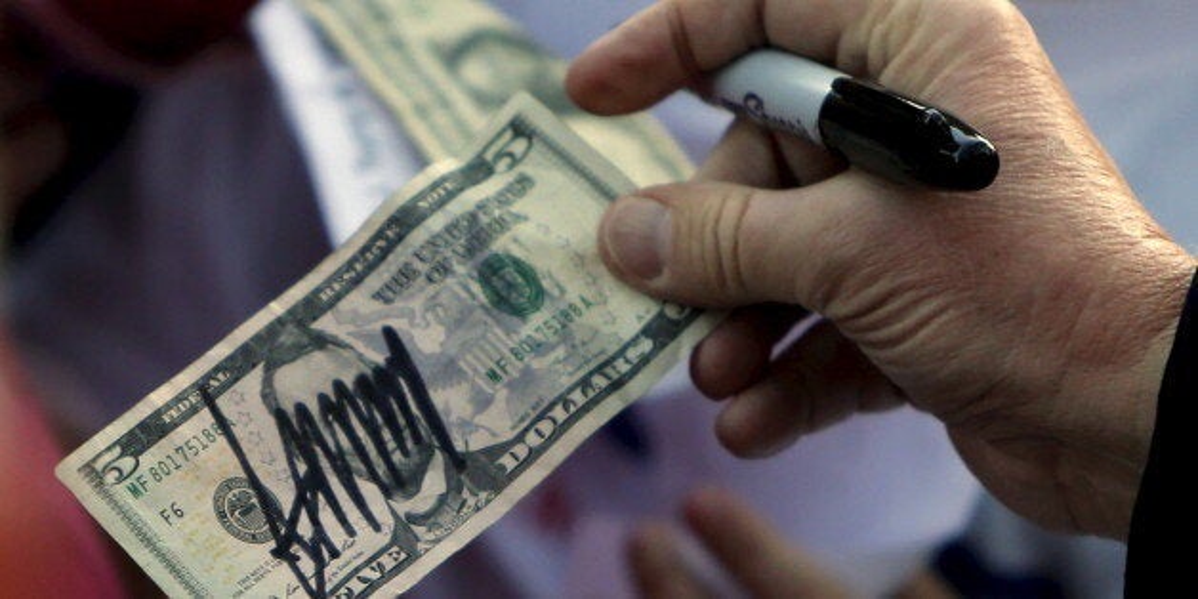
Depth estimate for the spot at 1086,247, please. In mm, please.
404
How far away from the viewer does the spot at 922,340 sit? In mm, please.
416
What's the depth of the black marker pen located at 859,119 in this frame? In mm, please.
401
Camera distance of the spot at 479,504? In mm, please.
443
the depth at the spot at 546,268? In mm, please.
460
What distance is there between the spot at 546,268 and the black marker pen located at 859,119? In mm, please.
92
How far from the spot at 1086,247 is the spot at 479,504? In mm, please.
144
